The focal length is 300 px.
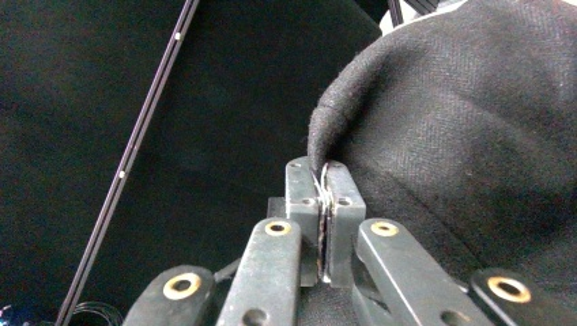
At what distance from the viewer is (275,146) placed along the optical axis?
1.228m

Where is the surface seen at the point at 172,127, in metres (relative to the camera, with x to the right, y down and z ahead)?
(-0.421, -0.135, 1.078)

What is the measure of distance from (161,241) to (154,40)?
2.453ft

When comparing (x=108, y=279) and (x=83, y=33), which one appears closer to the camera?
(x=83, y=33)

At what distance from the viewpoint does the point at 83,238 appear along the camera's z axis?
1050 mm

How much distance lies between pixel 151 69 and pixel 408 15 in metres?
1.188

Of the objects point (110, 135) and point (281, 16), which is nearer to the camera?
point (110, 135)

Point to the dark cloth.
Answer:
(436, 136)

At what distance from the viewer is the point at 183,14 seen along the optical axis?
0.996 meters

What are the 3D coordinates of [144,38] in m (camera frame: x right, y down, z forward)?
(-0.477, -0.420, 0.984)

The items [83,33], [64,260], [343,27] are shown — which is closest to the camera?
[83,33]

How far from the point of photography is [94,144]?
0.999m

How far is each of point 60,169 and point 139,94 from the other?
0.361 meters

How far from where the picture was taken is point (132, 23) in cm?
96.3

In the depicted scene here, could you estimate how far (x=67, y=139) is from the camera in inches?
38.21

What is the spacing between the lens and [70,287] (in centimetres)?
103.4

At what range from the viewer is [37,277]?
1033 mm

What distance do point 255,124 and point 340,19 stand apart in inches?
22.17
